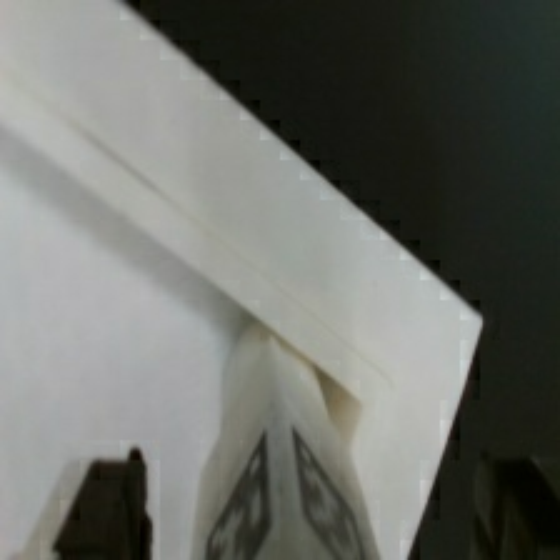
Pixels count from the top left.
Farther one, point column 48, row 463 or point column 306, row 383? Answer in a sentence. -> Between point column 48, row 463 and point column 306, row 383, the one lying at greater depth is point column 48, row 463.
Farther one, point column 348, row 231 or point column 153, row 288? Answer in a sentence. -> Between point column 348, row 231 and point column 153, row 288, the one lying at greater depth is point column 153, row 288.
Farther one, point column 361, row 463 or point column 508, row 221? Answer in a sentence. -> Between point column 361, row 463 and point column 508, row 221, the one lying at greater depth is point column 508, row 221.
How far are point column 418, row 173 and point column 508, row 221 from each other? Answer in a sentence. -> The 3D distance between point column 418, row 173 and point column 508, row 221 comes to 3.5 centimeters.
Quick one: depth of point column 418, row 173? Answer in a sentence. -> The camera sees point column 418, row 173 at a depth of 13.5 centimeters.
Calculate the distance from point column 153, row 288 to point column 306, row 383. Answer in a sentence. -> Going straight from point column 153, row 288 to point column 306, row 383 covers 5.5 centimeters.
